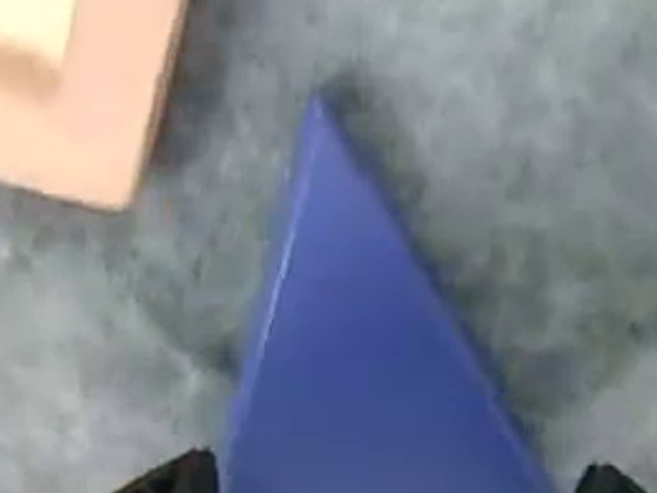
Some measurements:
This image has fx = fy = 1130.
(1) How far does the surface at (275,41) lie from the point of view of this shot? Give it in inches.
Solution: That's 4.9 inches.
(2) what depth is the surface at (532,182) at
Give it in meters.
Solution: The camera is 0.131 meters from the surface at (532,182).
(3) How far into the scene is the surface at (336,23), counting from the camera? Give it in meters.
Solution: Maybe 0.125 meters.
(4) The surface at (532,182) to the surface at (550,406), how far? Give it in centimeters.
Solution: It comes to 2.9 centimeters.
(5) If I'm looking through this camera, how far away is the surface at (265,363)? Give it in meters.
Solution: That's 0.129 meters.
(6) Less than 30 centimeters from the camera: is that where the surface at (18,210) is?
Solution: yes
